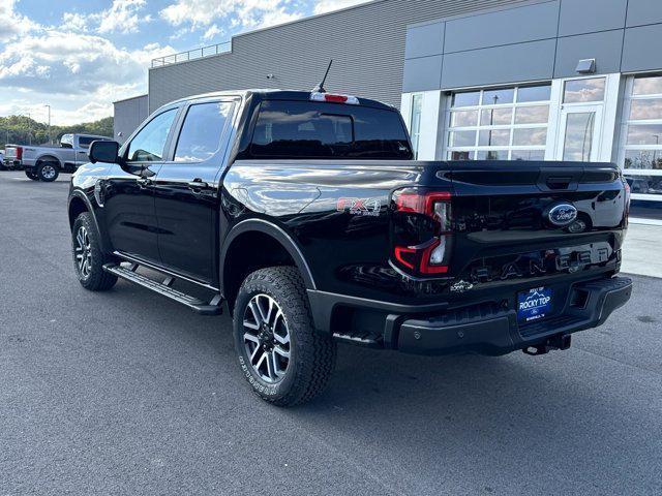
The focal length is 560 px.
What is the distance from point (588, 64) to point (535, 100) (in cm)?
194

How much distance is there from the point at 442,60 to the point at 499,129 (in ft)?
10.5

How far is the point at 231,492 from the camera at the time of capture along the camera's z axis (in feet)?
8.26

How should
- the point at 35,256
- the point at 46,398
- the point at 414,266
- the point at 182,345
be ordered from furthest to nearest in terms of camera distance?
the point at 35,256
the point at 182,345
the point at 46,398
the point at 414,266

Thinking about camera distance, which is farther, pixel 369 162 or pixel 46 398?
pixel 46 398

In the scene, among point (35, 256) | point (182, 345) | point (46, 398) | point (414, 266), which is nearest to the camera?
point (414, 266)

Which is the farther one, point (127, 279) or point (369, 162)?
point (127, 279)

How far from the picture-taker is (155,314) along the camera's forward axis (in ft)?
16.9

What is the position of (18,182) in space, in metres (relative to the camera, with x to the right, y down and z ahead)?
(-12.91, -2.71, 23.17)

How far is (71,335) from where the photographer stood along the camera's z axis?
4.53 metres

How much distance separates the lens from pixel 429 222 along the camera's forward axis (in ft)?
8.36

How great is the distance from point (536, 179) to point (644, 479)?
61.1 inches

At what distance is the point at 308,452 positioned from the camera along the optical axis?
114 inches

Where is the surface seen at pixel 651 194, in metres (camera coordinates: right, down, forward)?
(7.84, -1.30, 13.76)

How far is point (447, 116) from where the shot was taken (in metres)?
18.4

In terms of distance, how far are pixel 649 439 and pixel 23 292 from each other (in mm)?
5659

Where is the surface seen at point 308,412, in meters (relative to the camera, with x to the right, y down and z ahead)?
(-0.13, 0.98, 3.33)

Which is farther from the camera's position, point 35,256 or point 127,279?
point 35,256

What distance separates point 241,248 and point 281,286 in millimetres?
616

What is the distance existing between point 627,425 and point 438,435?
44.9 inches

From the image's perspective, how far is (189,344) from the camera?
4395mm

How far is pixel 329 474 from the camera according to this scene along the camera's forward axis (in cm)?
268

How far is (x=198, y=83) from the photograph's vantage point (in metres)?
34.4
